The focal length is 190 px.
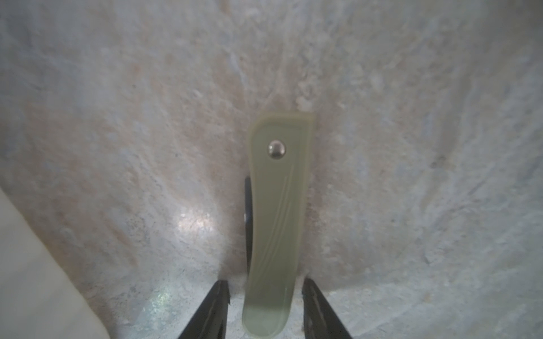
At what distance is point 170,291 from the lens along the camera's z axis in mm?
98

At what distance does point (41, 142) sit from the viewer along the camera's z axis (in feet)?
0.231

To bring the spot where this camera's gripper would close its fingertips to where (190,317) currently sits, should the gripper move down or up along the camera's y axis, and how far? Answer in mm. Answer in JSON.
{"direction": "down", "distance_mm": 21}

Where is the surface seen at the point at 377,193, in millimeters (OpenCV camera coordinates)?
(45, 6, 76)

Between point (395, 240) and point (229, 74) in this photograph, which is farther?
point (395, 240)

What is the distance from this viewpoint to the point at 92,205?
80 millimetres

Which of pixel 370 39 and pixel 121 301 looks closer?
pixel 370 39

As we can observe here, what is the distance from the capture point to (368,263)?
3.52 inches

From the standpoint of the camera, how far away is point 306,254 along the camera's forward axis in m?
0.088

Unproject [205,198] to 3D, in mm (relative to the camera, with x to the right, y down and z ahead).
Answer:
(-24, 8, 78)

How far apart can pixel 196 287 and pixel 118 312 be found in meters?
0.050

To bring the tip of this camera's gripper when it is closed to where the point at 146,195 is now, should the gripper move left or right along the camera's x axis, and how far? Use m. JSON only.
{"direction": "left", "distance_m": 0.048}

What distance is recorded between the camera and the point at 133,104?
65mm

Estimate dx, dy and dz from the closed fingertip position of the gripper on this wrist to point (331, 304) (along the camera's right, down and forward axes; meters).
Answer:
(0.035, 0.011, 0.005)

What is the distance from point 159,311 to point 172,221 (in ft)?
0.190

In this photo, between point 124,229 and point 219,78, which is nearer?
point 219,78

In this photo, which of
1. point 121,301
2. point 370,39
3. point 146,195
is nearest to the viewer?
point 370,39

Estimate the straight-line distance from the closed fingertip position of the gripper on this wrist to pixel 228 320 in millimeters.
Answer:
32

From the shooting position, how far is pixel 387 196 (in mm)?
77

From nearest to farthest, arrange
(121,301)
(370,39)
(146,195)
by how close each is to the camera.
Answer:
1. (370,39)
2. (146,195)
3. (121,301)

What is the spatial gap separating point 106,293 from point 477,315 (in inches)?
7.81

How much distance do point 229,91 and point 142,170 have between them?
0.044 m

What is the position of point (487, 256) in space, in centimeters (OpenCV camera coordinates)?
(10.3, 3.3, 8.7)

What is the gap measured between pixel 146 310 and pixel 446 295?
0.158 m

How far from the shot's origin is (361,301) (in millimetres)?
99

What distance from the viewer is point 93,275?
95 millimetres

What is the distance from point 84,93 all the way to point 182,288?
0.088 m
